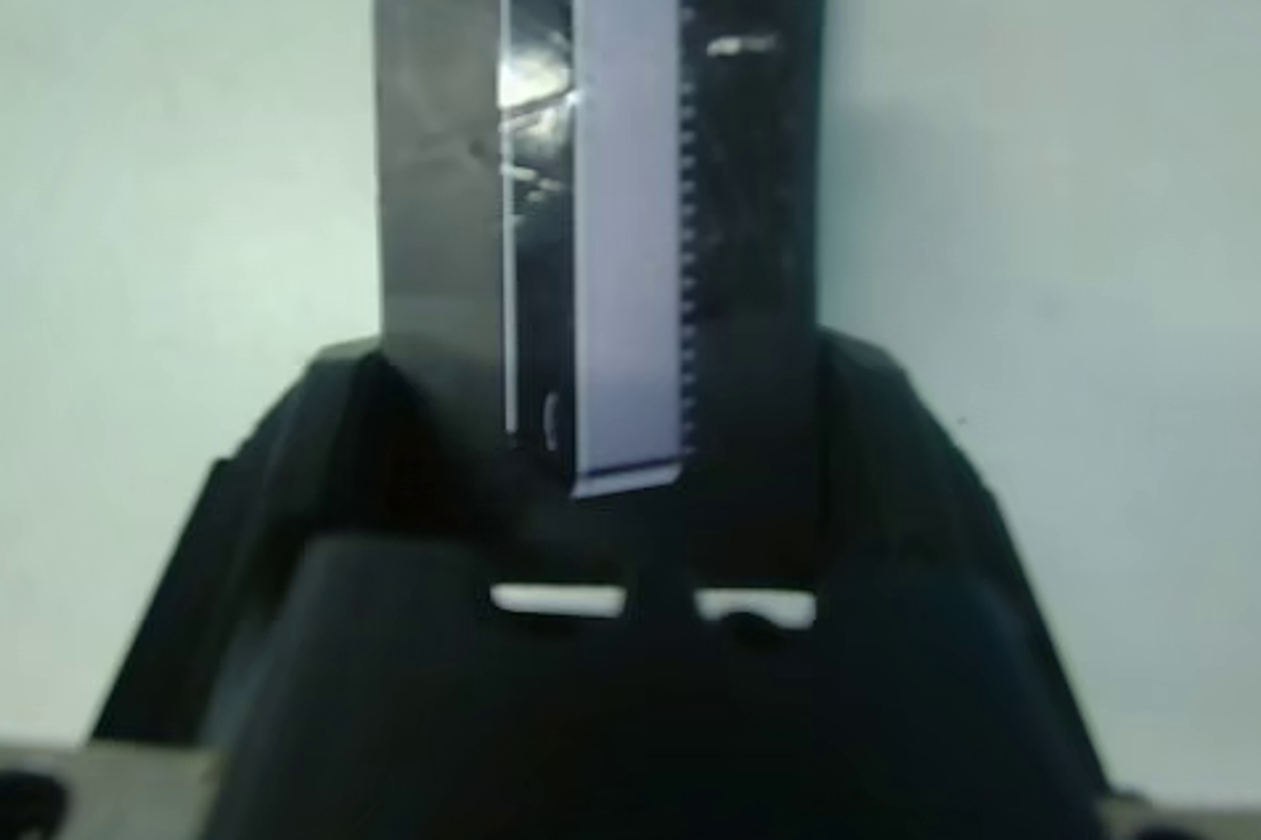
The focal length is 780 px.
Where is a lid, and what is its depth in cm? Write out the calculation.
Pixel: (602, 91)
Edges: (380, 164), (817, 164)
Span in the image = 817 − 380 = 437 px
Physical span ≈ 5.1 cm
Distance = focal length × physical span ÷ span in the image = 780 × 5.1 ÷ 437 = 9.1 cm
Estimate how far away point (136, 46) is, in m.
0.191
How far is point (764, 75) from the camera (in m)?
0.089
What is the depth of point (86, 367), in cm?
18.5
